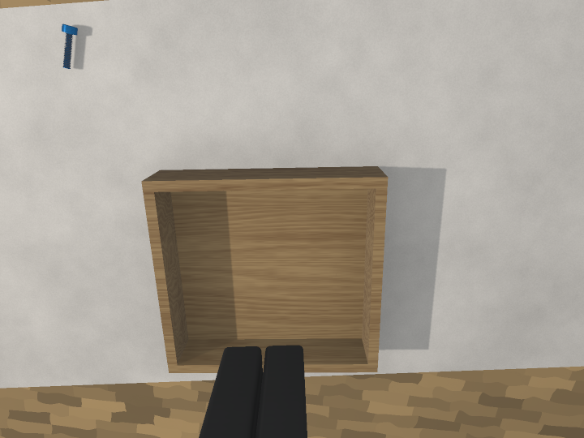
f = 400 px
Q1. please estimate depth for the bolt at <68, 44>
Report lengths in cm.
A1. 22.1 centimetres

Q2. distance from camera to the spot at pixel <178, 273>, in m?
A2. 0.262 metres

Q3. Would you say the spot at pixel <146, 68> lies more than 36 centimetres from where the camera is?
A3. no

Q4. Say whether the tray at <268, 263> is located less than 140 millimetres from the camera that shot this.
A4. no

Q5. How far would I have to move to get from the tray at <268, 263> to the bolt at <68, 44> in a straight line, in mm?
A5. 170 millimetres

